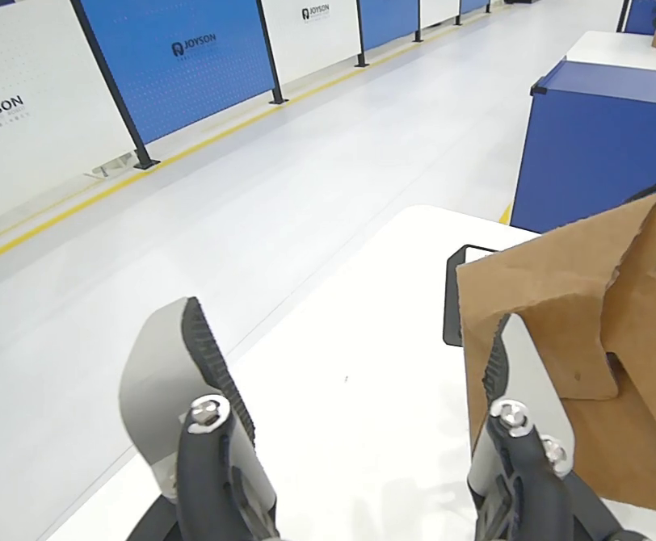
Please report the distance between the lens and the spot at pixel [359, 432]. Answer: 42.5 cm
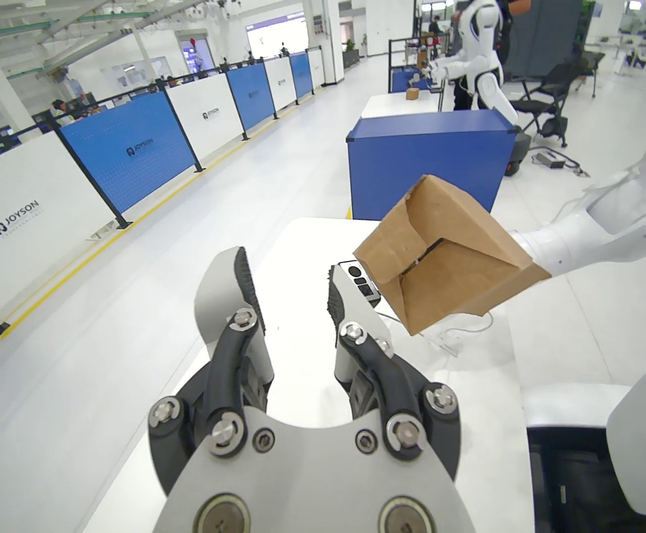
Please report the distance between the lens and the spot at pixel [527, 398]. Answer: 65.9 cm
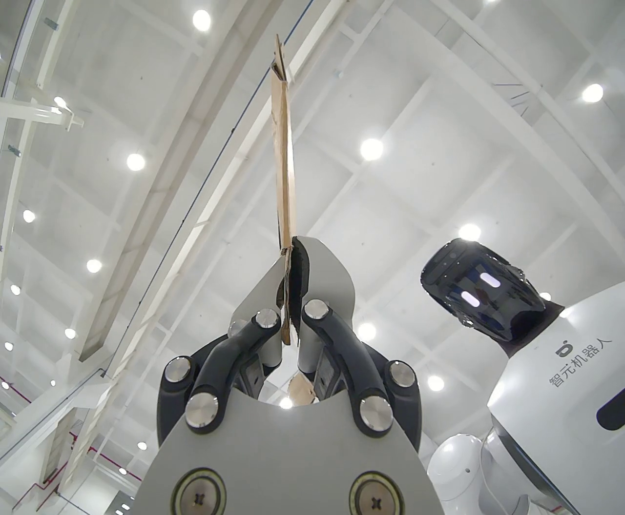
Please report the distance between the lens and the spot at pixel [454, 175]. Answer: 332.6 cm
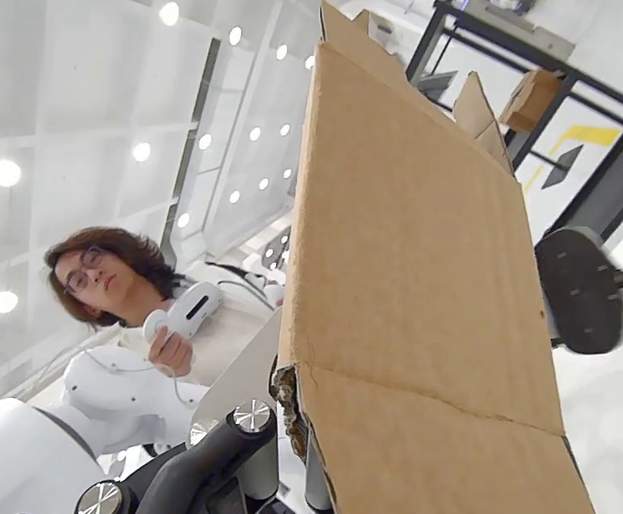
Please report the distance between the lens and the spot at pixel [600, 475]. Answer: 30.7 cm
